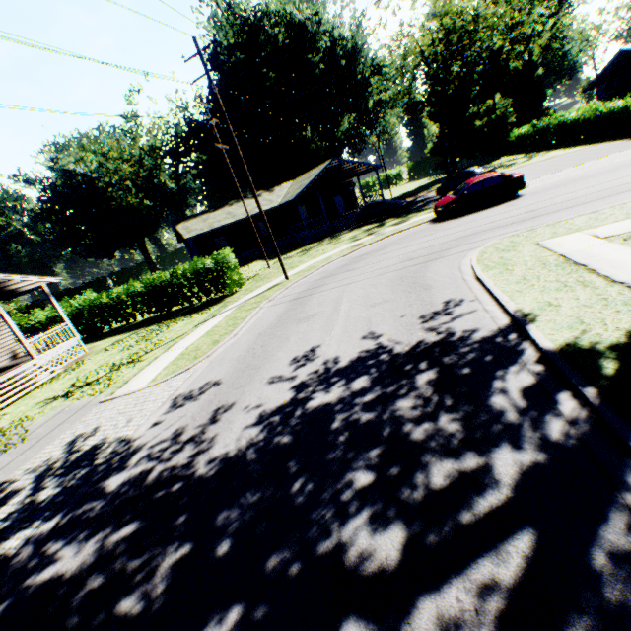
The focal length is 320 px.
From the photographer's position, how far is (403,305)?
9508 millimetres

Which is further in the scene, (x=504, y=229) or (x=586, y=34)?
(x=586, y=34)

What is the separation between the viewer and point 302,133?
4419 cm

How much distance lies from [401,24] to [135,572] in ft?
139

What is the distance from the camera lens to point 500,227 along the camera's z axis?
1360cm

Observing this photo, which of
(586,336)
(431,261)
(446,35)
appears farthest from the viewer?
(446,35)

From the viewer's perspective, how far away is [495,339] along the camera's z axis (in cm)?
638

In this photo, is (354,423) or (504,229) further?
(504,229)

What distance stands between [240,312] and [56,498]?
31.7 ft

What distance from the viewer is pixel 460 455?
4.25m

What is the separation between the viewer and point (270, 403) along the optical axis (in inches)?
274

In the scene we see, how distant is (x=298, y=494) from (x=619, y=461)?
390cm

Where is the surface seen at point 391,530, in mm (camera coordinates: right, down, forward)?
(884, 2491, 3648)

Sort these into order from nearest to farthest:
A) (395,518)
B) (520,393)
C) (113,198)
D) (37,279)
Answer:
(395,518) → (520,393) → (37,279) → (113,198)

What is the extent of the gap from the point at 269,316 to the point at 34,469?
27.0 ft

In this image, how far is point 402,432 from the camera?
4949 millimetres

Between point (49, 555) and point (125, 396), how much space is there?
5.61 metres

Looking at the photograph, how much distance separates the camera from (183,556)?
425 centimetres

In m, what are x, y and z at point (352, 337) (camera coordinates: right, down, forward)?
(1.01, 0.61, 8.62)

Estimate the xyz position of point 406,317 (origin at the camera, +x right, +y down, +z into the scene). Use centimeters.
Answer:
(250, 7, 863)

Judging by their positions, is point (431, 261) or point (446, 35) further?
point (446, 35)

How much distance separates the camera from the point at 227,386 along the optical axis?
27.7ft

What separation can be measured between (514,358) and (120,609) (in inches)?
269
